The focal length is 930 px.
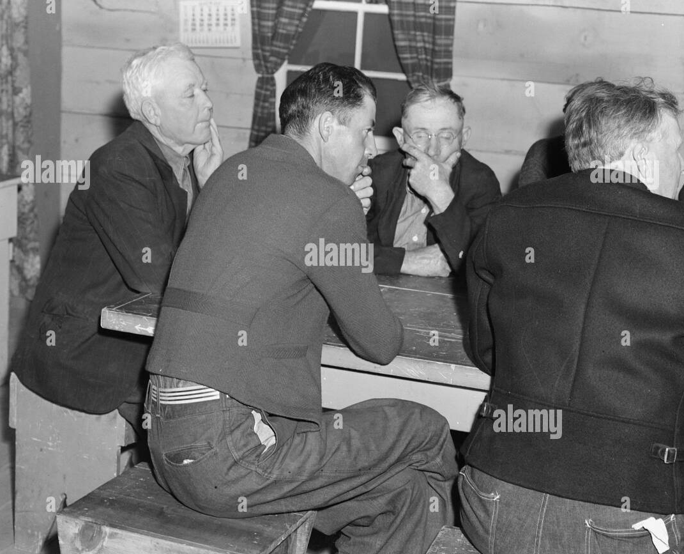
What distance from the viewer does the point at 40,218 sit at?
5.02 meters

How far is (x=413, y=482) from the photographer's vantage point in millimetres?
2004

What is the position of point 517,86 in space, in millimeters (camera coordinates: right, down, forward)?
(786, -851, 4163)

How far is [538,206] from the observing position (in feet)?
5.57

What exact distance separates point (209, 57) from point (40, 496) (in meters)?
2.55

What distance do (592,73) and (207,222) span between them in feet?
9.00

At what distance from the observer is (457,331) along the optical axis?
216 centimetres

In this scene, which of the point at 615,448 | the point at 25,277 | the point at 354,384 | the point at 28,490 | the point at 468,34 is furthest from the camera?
the point at 25,277

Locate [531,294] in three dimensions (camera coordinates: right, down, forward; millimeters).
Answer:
(342, 31, 1674)

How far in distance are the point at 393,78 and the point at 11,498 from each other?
101 inches

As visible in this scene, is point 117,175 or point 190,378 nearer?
point 190,378

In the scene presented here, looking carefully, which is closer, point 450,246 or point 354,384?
point 354,384

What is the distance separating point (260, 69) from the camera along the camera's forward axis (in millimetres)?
4422

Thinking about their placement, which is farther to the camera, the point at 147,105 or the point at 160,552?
the point at 147,105

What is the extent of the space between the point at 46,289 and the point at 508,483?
55.2 inches

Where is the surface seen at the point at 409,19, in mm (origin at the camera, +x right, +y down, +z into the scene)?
(306, -1163, 4207)

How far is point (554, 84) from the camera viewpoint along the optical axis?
4116 mm

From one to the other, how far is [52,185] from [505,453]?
3900 millimetres

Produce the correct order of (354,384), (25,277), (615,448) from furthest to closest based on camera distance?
(25,277), (354,384), (615,448)

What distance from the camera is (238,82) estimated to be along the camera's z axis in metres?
4.50

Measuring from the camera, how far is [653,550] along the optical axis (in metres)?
1.62

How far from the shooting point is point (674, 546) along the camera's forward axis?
163cm

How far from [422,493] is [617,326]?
65 cm
